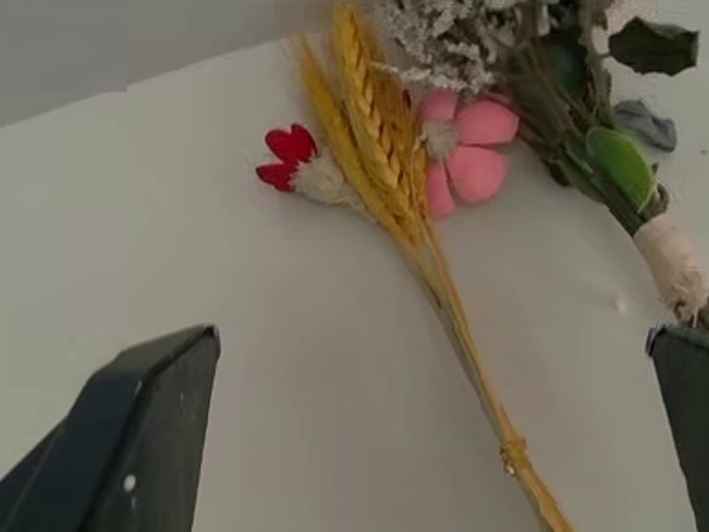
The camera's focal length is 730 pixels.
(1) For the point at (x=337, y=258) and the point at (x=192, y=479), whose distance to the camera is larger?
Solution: When the point at (x=337, y=258) and the point at (x=192, y=479) are compared by camera distance, the farther is the point at (x=337, y=258).
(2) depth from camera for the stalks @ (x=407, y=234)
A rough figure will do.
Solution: The stalks @ (x=407, y=234) appears at a camera distance of 26 centimeters.
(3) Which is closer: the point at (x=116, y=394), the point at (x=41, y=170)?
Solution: Between the point at (x=116, y=394) and the point at (x=41, y=170), the one that comes first in depth is the point at (x=116, y=394).
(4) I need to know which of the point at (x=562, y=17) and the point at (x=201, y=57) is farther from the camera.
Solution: From the camera's viewpoint, the farther of the point at (x=562, y=17) and the point at (x=201, y=57) is the point at (x=201, y=57).
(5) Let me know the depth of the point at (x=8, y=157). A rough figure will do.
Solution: From the viewpoint of this photo, the point at (x=8, y=157) is 33 centimeters away.
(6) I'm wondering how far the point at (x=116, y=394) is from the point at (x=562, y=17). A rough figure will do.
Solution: Between the point at (x=562, y=17) and the point at (x=116, y=394), the distance is 21 centimeters.
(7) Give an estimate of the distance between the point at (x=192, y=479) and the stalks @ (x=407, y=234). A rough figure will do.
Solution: The vector from the point at (x=192, y=479) to the stalks @ (x=407, y=234) has a length of 18 centimeters.
